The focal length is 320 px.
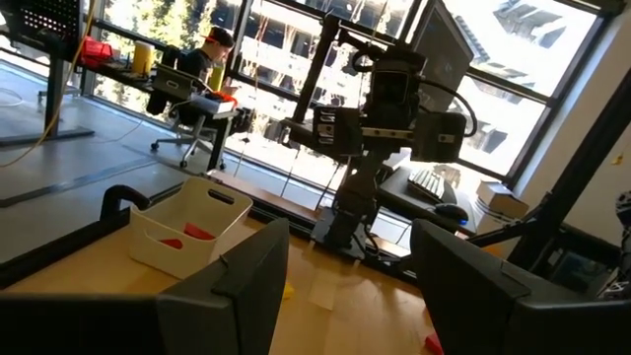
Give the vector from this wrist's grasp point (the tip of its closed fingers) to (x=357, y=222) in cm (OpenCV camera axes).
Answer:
(7.6, 7.4, 59.9)

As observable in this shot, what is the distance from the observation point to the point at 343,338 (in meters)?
0.491

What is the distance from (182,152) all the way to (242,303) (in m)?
3.688

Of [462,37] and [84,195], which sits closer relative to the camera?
[462,37]

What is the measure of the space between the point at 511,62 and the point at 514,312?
12.237 feet

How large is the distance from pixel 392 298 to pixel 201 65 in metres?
2.204

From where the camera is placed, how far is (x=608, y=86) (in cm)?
265.1

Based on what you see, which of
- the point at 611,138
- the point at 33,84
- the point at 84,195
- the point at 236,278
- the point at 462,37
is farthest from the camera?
the point at 33,84

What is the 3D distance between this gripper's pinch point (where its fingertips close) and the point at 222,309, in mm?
62

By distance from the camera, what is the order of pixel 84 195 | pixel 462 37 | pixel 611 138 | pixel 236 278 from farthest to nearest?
1. pixel 84 195
2. pixel 462 37
3. pixel 611 138
4. pixel 236 278

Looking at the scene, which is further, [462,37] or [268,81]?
[268,81]

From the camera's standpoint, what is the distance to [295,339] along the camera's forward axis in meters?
0.456

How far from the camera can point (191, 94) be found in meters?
2.013

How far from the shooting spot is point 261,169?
3437 millimetres

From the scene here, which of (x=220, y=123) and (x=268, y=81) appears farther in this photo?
(x=268, y=81)

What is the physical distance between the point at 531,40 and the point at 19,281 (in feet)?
12.556

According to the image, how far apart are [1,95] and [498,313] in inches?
174.16

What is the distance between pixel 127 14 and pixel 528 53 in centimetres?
409.7

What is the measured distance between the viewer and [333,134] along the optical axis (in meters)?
0.418

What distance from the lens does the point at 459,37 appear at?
1.121 metres

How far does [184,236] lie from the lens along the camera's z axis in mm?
452

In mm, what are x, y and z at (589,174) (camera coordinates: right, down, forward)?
(505, -12, 588)

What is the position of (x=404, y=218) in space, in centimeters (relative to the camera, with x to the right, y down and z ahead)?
(29.8, 13.1, 110.2)

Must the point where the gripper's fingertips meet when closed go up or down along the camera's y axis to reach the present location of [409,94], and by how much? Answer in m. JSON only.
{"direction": "up", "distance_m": 0.136}

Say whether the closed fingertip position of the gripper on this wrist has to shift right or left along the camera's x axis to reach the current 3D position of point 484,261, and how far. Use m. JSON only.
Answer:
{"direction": "right", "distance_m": 0.028}

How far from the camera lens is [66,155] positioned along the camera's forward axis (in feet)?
8.311

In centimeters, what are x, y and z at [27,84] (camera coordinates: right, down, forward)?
(-318.7, -105.2, 344.8)
